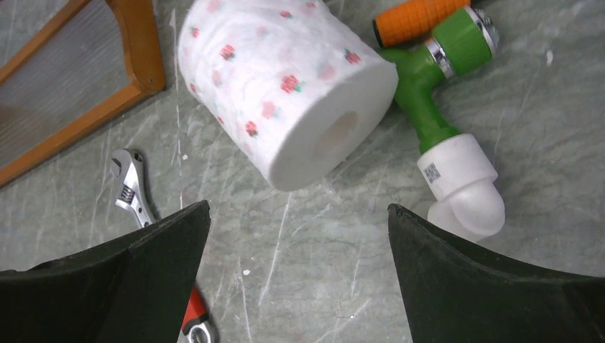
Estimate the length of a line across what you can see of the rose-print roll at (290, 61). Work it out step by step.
Physical size ≈ 9.8 cm
Opposite edges: (220, 123), (338, 20)
Apparent size = √((338 - 220)² + (123 - 20)²) = 157 px
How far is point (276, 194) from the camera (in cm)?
28.7
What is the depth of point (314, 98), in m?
0.16
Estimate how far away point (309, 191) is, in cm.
27.1
